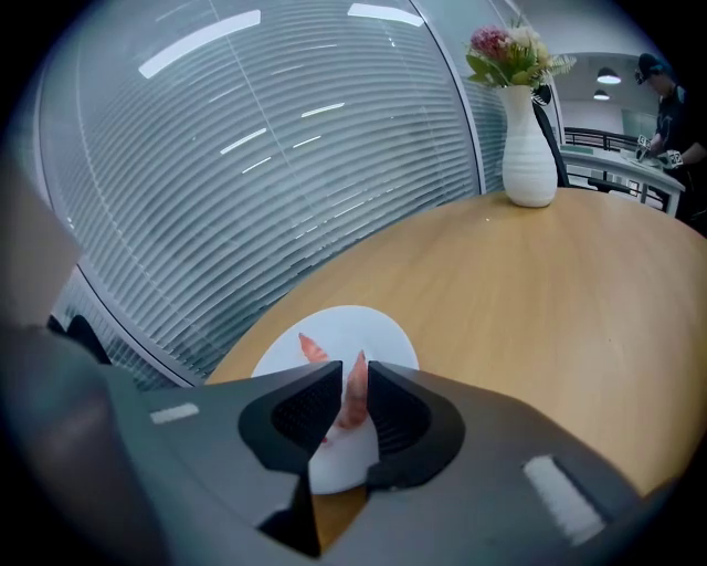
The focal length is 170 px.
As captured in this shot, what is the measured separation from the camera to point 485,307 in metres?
0.13

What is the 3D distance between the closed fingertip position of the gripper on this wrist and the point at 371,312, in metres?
0.06

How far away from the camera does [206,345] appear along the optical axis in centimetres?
32.1

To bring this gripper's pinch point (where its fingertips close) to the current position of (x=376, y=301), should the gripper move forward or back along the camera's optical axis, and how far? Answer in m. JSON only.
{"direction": "forward", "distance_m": 0.086}

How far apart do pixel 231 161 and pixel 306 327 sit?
12.09 inches

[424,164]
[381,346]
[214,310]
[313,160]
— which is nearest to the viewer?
[381,346]

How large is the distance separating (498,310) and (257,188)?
15.14 inches

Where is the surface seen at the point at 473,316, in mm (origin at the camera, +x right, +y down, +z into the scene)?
(108, 33, 133)

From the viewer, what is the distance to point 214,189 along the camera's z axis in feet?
0.72

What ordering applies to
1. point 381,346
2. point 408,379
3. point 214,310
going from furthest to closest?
point 214,310 > point 381,346 > point 408,379

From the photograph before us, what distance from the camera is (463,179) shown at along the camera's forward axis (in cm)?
41.5

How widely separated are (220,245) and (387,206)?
0.36 metres

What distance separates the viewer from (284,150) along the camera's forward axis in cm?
24.1

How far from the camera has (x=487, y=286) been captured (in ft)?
0.49

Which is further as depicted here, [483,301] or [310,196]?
[310,196]

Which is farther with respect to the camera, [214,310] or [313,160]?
[214,310]

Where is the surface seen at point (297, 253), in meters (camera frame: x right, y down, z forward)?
(-0.119, -0.056, 0.331)

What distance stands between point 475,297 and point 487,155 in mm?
601

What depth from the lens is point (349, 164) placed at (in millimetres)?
294

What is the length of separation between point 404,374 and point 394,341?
0.05m

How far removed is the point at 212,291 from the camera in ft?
0.94

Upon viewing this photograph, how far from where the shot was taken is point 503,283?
5.60 inches

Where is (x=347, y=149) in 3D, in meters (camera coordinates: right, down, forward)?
(-0.016, -0.259, 0.279)

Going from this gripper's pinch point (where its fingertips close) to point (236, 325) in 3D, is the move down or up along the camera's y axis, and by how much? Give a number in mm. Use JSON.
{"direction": "down", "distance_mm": 52}

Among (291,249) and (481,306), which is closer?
(481,306)

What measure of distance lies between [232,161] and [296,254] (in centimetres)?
21.4

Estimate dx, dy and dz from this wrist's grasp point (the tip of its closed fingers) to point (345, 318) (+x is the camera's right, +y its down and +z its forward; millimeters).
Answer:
(-4, -14, 63)
